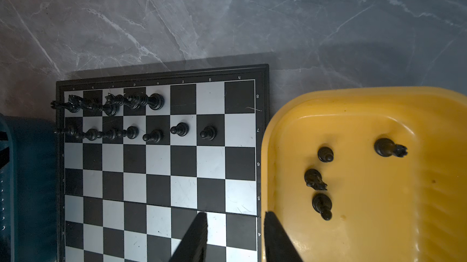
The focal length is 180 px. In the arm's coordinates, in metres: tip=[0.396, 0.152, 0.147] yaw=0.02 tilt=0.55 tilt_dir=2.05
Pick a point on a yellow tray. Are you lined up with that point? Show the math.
Yellow tray: at (413, 228)
Spot straight below the gripper: (259, 168)
Offset right in the image ~ 0.151 m
Offset up in the image ~ -0.052 m
Image right, in the arm's axes = (cos(yaw), sin(yaw)) = (cos(0.02), sin(0.02)) = (1.000, 0.020)
Image up, in the arm's axes = (-sin(yaw), cos(yaw)) = (-0.020, 1.000)
Move = offset right * image right + offset up * image up = 0.151 * (1.000, 0.020) + (-0.052) * (-0.020, 1.000) = (0.152, -0.049) m
New position = tip + move = (0.396, 0.152) + (0.152, -0.049) = (0.548, 0.103) m
Length of the move = sqrt(0.152**2 + (-0.049)**2) = 0.160 m
Lined up (within 0.02 m)? 0.160 >= 0.02, so no
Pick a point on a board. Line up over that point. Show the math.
Board: at (135, 187)
Spot straight below the gripper: (259, 168)
Offset right in the image ~ -0.162 m
Offset up in the image ~ -0.033 m
Image right, in the arm's axes = (cos(yaw), sin(yaw)) = (cos(0.02), sin(0.02)) = (1.000, 0.020)
Image up, in the arm's axes = (-sin(yaw), cos(yaw)) = (-0.020, 1.000)
Move = offset right * image right + offset up * image up = -0.162 * (1.000, 0.020) + (-0.033) * (-0.020, 1.000) = (-0.161, -0.036) m
New position = tip + move = (0.396, 0.152) + (-0.161, -0.036) = (0.235, 0.116) m
Length of the move = sqrt((-0.161)**2 + (-0.036)**2) = 0.165 m
Lined up before the move (within 0.02 m)? 0.165 >= 0.02, so no
